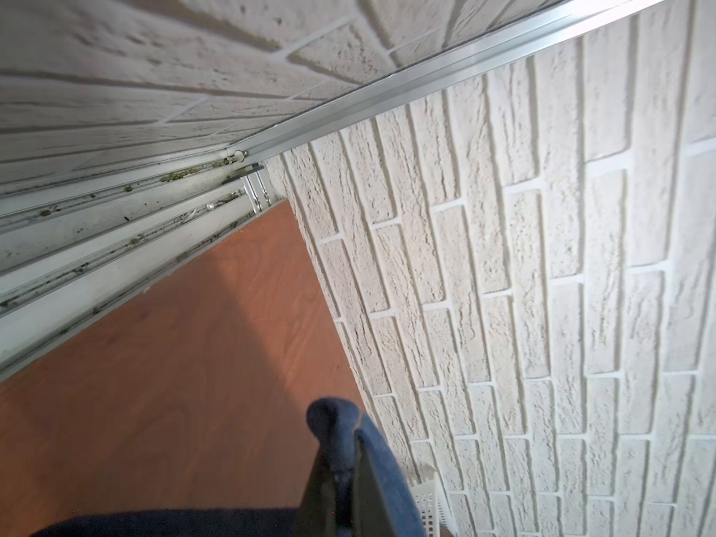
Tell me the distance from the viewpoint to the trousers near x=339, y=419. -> 8.1 centimeters
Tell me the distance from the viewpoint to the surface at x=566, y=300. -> 47.5 centimeters
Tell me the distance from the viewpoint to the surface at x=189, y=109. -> 16.5 centimeters
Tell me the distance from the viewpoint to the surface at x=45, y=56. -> 7.1 centimeters
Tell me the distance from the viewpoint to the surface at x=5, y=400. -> 13.9 centimeters
